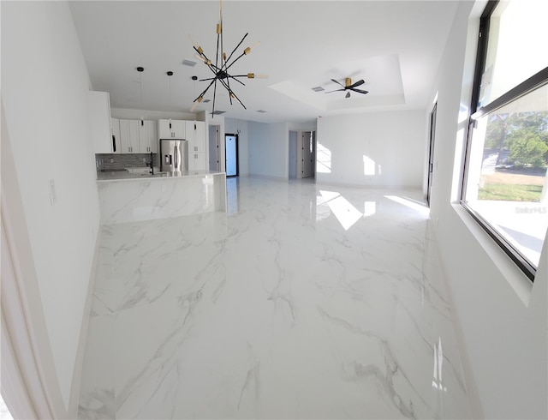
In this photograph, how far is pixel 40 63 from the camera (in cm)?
177

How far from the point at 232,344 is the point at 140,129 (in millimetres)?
8576

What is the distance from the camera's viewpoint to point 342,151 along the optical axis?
1123 centimetres

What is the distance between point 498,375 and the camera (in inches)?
49.9

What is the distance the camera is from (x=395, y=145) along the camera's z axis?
10.2 meters

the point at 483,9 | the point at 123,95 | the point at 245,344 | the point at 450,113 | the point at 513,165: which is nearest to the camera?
the point at 513,165

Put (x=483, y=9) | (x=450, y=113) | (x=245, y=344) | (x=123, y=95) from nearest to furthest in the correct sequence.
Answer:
(x=245, y=344) → (x=483, y=9) → (x=450, y=113) → (x=123, y=95)

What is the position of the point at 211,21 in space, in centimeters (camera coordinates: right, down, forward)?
(-74, -222, 362)

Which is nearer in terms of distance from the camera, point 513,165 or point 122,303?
point 513,165

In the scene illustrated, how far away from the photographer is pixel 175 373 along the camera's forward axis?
5.86 feet

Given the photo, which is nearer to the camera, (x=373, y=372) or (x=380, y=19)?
(x=373, y=372)

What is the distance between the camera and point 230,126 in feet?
46.1

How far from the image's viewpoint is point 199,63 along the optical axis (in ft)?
16.7

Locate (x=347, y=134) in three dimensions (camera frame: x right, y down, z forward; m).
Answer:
(2.64, -2.73, 11.02)

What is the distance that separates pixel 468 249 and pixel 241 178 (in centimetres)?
1207

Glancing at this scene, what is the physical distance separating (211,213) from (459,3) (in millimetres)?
4915

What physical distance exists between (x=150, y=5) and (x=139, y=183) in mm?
2909

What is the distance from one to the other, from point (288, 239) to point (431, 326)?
96.3 inches

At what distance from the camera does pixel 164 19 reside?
3.55 meters

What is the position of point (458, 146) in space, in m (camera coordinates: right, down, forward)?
(1.79, -0.62, 2.96)

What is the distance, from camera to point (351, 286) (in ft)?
9.52

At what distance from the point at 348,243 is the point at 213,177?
3196mm
